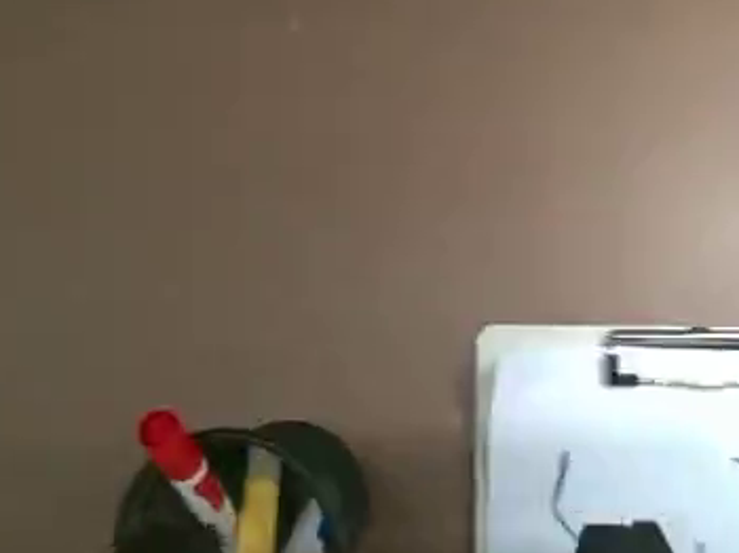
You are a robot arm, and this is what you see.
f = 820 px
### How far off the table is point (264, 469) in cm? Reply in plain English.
Its height is 3.6 cm.

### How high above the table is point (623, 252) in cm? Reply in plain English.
Its height is 0.0 cm.

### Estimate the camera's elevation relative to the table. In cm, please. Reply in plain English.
It's 41.4 cm up.

